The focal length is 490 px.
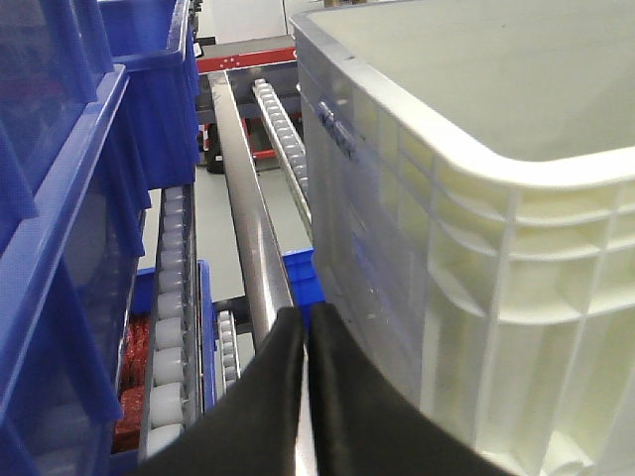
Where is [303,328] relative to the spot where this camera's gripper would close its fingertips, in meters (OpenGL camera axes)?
(-0.001, 0.006, 0.016)

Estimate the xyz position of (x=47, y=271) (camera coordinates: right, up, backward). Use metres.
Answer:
(-0.113, -0.025, -0.216)

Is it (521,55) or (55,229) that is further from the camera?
(521,55)

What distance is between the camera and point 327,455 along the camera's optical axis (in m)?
0.076

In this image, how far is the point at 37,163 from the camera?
0.281 m

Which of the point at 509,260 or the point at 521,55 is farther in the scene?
the point at 521,55

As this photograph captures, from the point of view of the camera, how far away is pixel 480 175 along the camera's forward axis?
0.116 metres

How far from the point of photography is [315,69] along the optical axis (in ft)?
0.914

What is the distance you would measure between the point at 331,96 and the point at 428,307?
0.396 ft

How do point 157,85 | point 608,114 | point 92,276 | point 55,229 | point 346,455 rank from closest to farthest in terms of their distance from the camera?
point 346,455 < point 55,229 < point 92,276 < point 608,114 < point 157,85

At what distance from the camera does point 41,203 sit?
0.835ft

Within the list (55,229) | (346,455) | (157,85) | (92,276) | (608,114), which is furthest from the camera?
(157,85)

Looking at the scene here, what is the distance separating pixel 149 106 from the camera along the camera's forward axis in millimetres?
581

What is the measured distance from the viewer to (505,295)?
0.137 metres

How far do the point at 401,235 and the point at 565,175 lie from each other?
9.5cm

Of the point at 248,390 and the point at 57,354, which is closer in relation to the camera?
the point at 248,390

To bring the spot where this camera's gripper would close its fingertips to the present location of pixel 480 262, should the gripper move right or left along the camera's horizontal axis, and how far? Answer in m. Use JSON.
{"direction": "right", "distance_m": 0.049}

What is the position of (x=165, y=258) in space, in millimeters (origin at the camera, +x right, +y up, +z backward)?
(-147, -45, -515)

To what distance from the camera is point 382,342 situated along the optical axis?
271mm

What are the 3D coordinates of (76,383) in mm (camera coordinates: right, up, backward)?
(-126, -92, -271)

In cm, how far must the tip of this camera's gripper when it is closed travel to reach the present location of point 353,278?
20.9

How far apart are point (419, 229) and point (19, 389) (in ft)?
0.581

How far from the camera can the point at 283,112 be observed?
0.934 m

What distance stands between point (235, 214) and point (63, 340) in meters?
0.283

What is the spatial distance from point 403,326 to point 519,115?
274 millimetres

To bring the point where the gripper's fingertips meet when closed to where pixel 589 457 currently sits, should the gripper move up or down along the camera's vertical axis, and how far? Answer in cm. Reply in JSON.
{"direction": "down", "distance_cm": 7.4}

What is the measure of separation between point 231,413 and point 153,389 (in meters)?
0.336
